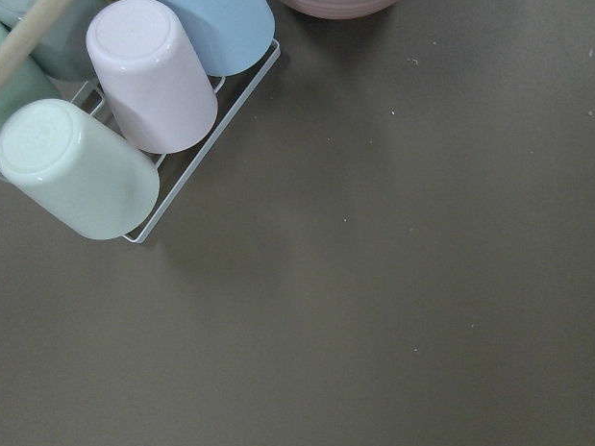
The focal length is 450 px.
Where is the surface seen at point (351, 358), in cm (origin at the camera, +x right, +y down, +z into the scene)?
(4.6, 11.6, 38.5)

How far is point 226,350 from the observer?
38.8 centimetres

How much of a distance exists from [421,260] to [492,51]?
0.209 m

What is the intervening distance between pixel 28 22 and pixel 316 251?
264 mm

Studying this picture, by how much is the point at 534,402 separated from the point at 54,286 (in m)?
0.429

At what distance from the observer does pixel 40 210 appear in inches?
16.12

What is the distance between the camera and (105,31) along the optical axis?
0.863 ft

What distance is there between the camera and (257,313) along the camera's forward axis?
0.392 meters

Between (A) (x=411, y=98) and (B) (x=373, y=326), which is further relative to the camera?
(A) (x=411, y=98)

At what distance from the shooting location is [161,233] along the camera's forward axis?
0.404 m

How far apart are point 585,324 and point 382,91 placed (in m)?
0.272

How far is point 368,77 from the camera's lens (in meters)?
0.419

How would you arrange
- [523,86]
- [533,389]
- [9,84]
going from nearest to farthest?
[9,84]
[533,389]
[523,86]

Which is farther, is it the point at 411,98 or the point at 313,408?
the point at 411,98

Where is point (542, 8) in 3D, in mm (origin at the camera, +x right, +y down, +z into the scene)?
(233, -205, 425)

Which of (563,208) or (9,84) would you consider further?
(563,208)

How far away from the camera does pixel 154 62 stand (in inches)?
10.33

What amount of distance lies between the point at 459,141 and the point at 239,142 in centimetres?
20.2

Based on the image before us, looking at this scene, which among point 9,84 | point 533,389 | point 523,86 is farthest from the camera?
point 523,86

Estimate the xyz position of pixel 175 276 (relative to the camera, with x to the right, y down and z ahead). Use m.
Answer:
(-0.109, 0.048, 0.398)

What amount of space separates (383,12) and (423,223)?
0.674 ft

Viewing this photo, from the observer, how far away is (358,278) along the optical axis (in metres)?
0.395

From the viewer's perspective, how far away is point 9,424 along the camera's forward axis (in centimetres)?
38.4
